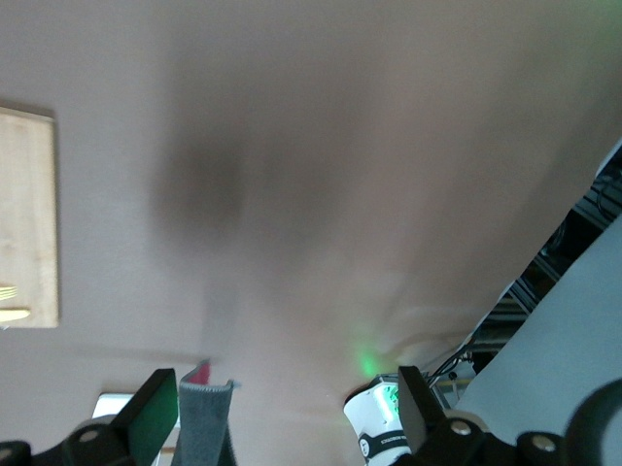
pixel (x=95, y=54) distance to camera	37.5 cm.
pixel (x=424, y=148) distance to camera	53.8 cm.
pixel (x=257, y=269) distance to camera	59.5 cm.
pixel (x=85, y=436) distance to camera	10.1 cm.
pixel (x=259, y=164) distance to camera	49.3 cm.
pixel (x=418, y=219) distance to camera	62.0 cm.
